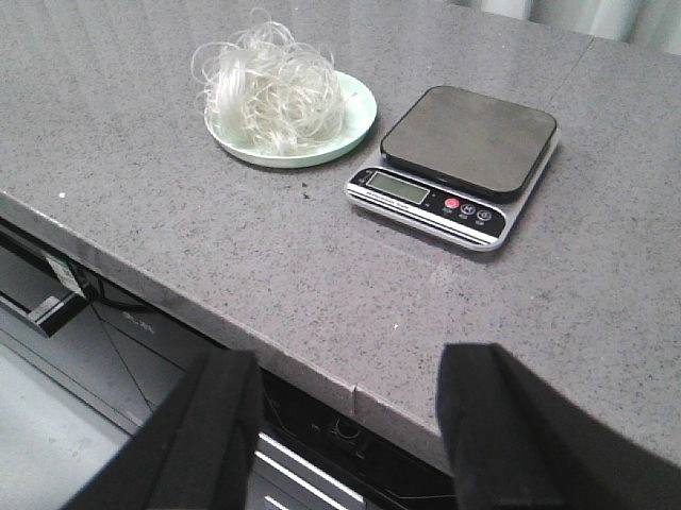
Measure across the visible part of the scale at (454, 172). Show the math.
Physical size ~ 14.1 cm
Opposite edges: (387, 133), (531, 191)
Size in pixels = sqrt((531 - 387)**2 + (191 - 133)**2) = 155 px
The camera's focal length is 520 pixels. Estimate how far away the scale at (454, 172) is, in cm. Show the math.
Distance = focal length * physical size / size in pixels = 520 * 14.1 / 155 = 47.3 cm
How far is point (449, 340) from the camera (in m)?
0.382
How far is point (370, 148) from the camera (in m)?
0.548
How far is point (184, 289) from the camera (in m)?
0.417
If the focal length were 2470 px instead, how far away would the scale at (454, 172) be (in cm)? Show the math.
Distance = focal length * physical size / size in pixels = 2470 * 14.1 / 155 = 224.7 cm
